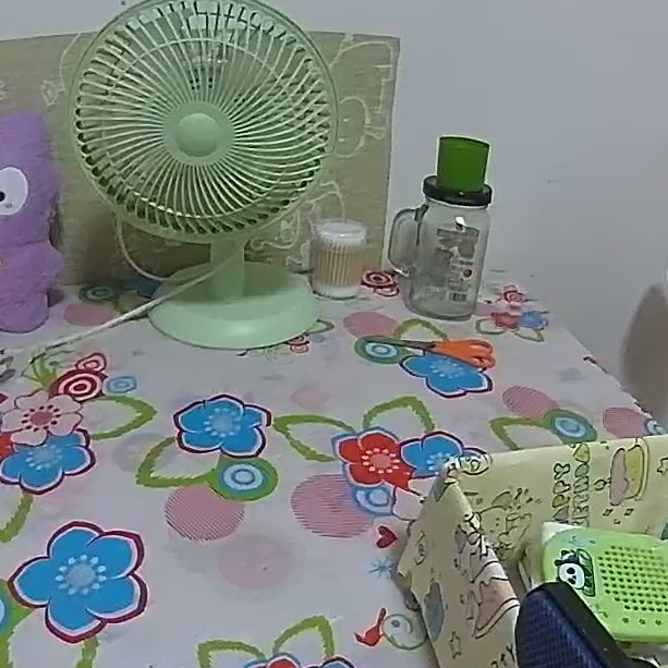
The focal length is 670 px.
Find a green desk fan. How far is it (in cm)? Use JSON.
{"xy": [199, 102], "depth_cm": 47.6}
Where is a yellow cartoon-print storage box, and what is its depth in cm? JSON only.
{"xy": [665, 486], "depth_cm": 36.5}
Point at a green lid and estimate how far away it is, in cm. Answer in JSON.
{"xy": [459, 156], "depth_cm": 61.2}
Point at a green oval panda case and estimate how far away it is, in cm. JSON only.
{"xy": [629, 579], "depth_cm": 28.7}
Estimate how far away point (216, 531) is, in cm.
43.4
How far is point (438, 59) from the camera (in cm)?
68.7
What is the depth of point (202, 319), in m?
0.649
